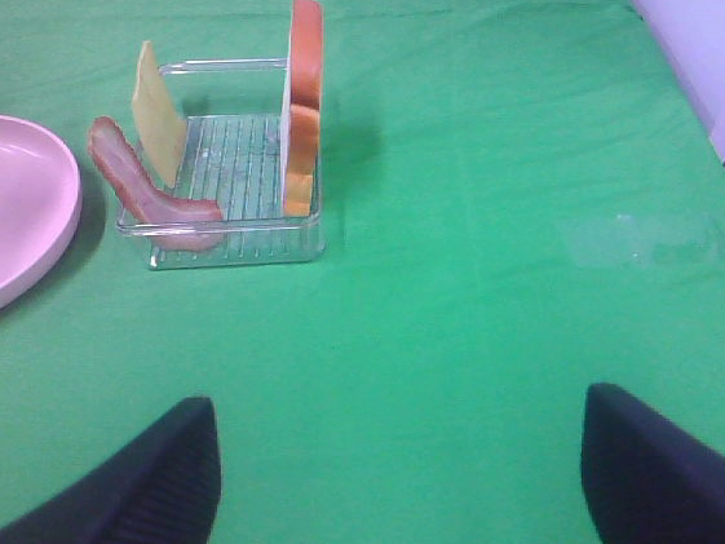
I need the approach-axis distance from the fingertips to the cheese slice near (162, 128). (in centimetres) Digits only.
41.2
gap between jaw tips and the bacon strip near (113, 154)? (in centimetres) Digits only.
37.3
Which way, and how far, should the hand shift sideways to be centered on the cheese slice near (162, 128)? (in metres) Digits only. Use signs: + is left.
0.170
